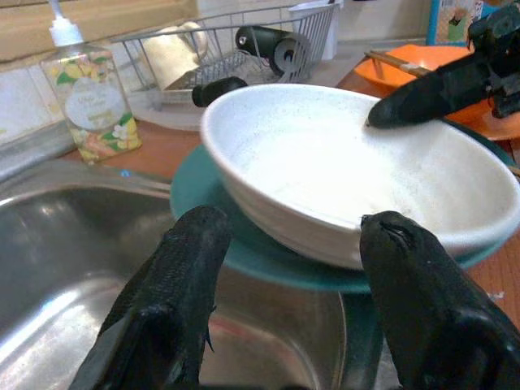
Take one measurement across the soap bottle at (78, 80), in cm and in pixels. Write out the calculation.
Physical size ≈ 7.2 cm
Edges: (54, 91), (114, 64)
Size in the image = √((114 - 54)² + (91 - 64)²) = 66 px
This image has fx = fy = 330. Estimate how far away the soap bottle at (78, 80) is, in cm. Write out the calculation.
Distance = focal length × physical size / size in the image = 330 × 7.2 / 66 = 36.0 cm
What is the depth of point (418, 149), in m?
0.224
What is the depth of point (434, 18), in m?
0.568
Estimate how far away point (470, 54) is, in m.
0.198
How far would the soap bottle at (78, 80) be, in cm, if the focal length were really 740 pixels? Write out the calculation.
Distance = focal length × physical size / size in the image = 740 × 7.2 / 66 = 80.7 cm
